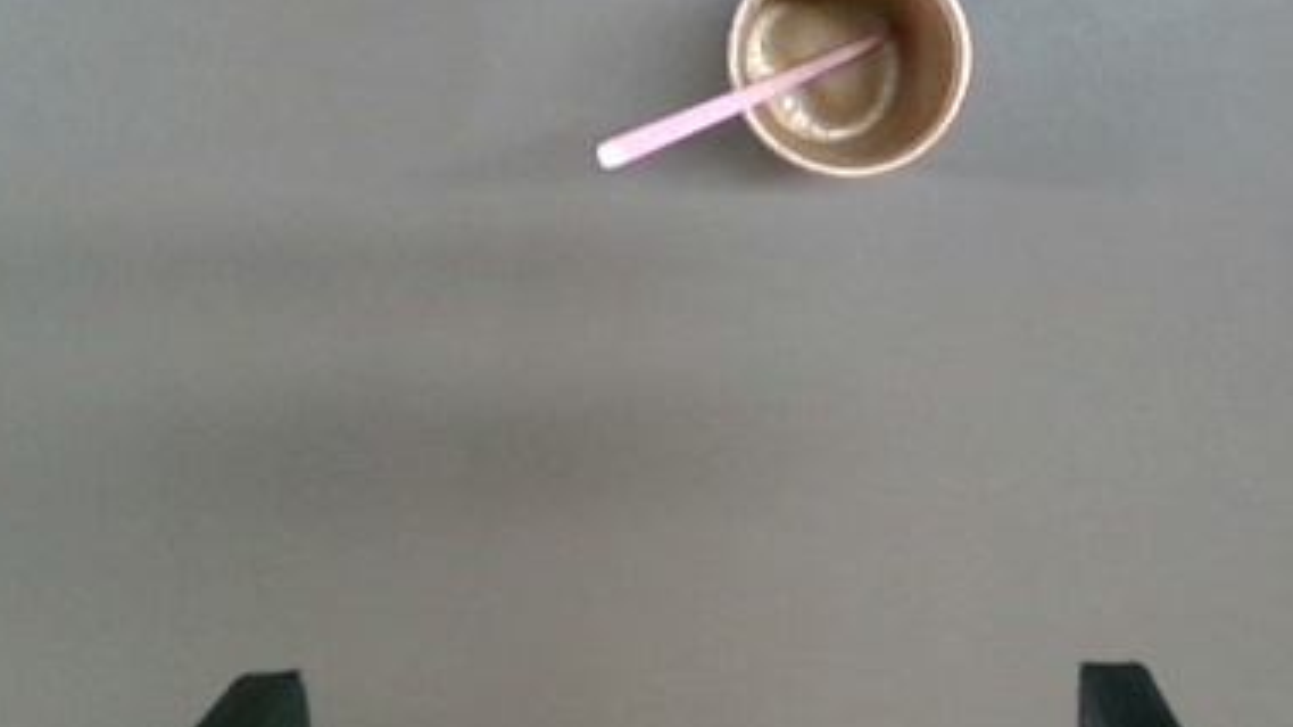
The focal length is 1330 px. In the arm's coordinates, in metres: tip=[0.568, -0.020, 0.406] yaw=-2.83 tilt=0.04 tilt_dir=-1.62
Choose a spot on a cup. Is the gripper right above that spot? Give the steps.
Cup: pixel (868, 117)
Spot straight below the gripper: (736, 276)
Gap right in the picture ~ 0.056 m
Gap up in the picture ~ 0.067 m
Picture right, in the arm's axes = (cos(yaw), sin(yaw)) = (cos(-2.83), sin(-2.83)) = (-0.952, -0.307)
Picture up, in the arm's axes = (-sin(yaw), cos(yaw)) = (0.307, -0.952)
Move = gap right * picture right + gap up * picture up = 0.056 * (-0.952, -0.307) + 0.067 * (0.307, -0.952) = (-0.033, -0.081) m
Goal = tip + move = (0.568, -0.020) + (-0.033, -0.081) = (0.535, -0.101) m
Length of the move = sqrt((-0.033)**2 + (-0.081)**2) = 0.087 m
Lined up (within 0.02 m)? 0.087 >= 0.02, so no
